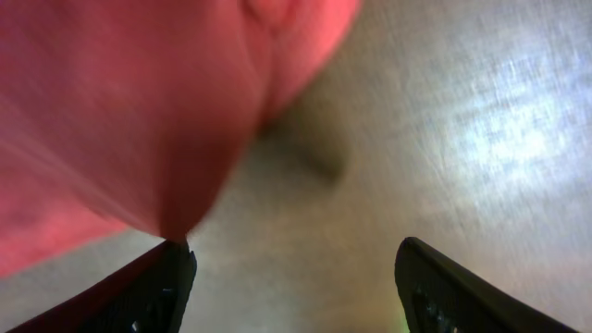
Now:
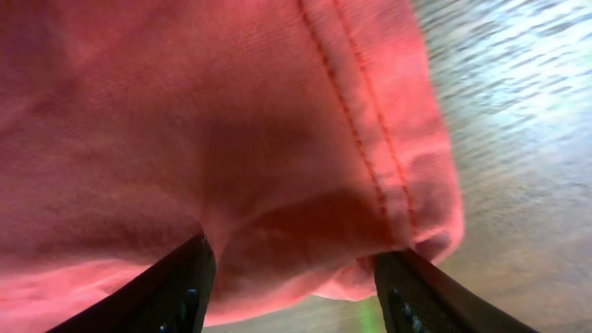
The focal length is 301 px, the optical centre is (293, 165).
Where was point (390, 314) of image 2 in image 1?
on the gripper
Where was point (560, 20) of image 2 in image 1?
out of view
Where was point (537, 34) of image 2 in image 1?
out of view
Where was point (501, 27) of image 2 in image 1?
out of view
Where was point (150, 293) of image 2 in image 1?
on the gripper
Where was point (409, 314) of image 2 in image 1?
on the gripper
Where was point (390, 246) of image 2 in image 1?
on the gripper
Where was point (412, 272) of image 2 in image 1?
on the gripper
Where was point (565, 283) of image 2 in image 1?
out of view
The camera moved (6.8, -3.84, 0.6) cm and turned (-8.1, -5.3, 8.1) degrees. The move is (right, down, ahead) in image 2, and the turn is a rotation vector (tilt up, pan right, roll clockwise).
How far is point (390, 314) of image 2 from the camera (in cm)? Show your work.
Same point in image 1: it moves with the camera, so can't triangulate
Estimated depth ~ 9.1 cm
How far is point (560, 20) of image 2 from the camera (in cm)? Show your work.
Same point in image 1: out of view, so can't triangulate
Estimated depth ~ 6.1 cm
